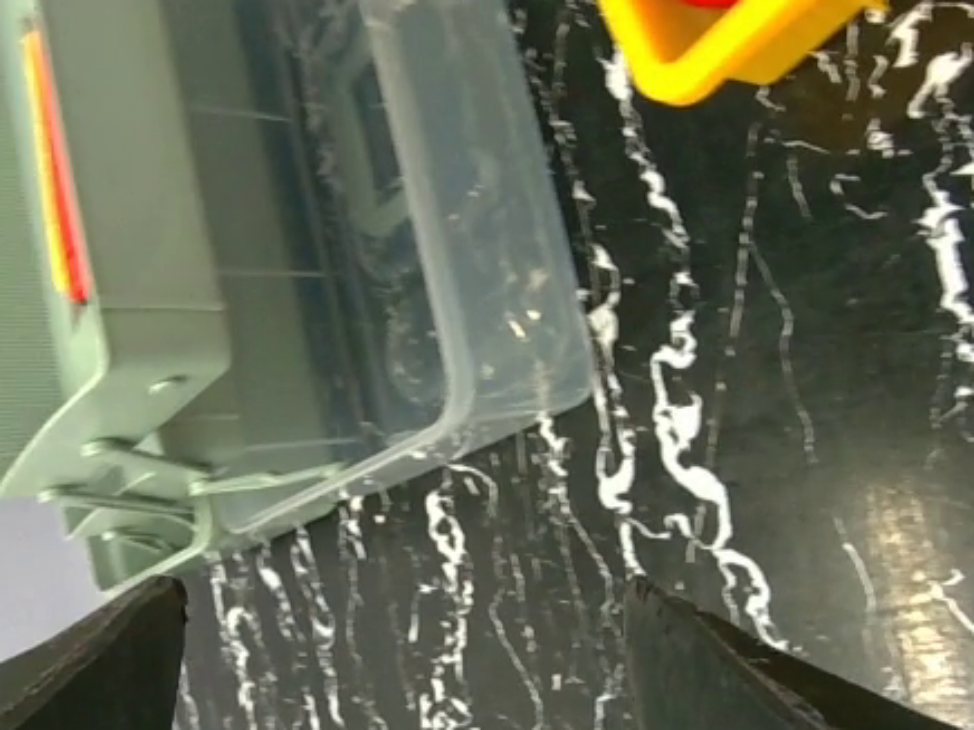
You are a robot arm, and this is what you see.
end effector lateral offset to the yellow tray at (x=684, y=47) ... Right: 9.4cm
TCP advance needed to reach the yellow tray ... 22.6cm
